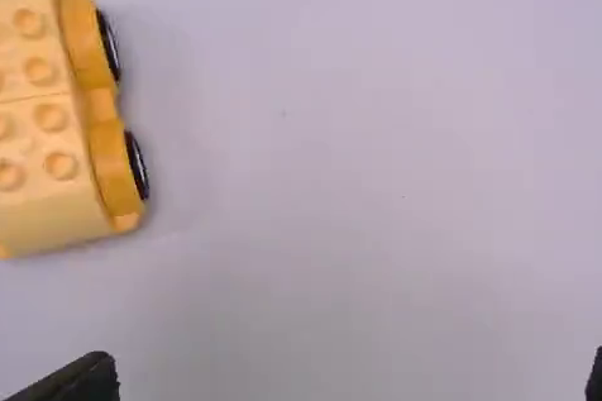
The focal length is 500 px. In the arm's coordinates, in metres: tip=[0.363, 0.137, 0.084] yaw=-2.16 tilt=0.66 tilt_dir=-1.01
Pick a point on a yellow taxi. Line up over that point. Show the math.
Yellow taxi: pixel (36, 128)
Spot straight below the gripper: (273, 316)
Error right in the picture ≈ -0.081 m
Error up in the picture ≈ 0.066 m
Picture right, in the arm's axes = (cos(yaw), sin(yaw)) = (cos(-2.16), sin(-2.16)) = (-0.556, -0.831)
Picture up, in the arm's axes = (-sin(yaw), cos(yaw)) = (0.831, -0.556)
Move = error right · picture right + error up · picture up = -0.081 · (-0.556, -0.831) + 0.066 · (0.831, -0.556) = (0.100, 0.031) m
Target = tip + move = (0.363, 0.137) + (0.100, 0.031) = (0.463, 0.168) m
Length of the move = √(0.100² + 0.031²) = 0.105 m
Lined up before the move (within 0.02 m)? 0.105 ≥ 0.02, so no
